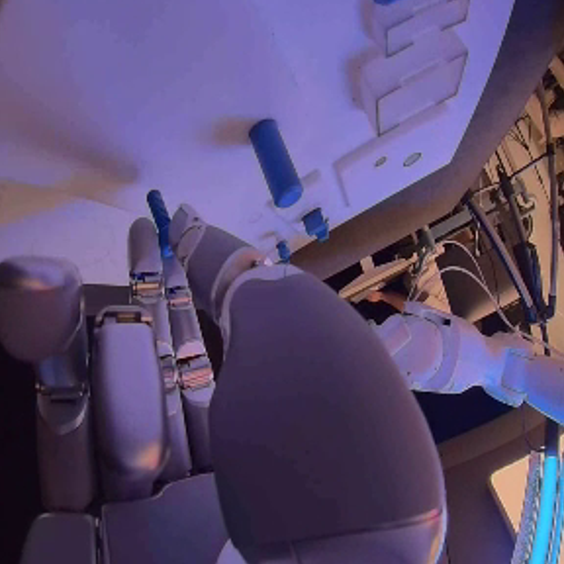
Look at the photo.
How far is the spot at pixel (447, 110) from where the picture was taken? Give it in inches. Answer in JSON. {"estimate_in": 8.1}
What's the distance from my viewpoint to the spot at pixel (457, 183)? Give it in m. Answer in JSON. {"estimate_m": 0.455}
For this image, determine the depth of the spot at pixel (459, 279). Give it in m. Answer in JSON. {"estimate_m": 1.425}
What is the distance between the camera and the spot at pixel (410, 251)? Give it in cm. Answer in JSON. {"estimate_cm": 167.6}
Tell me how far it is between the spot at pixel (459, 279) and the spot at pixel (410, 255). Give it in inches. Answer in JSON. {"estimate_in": 13.7}
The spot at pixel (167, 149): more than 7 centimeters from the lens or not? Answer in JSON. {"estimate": true}
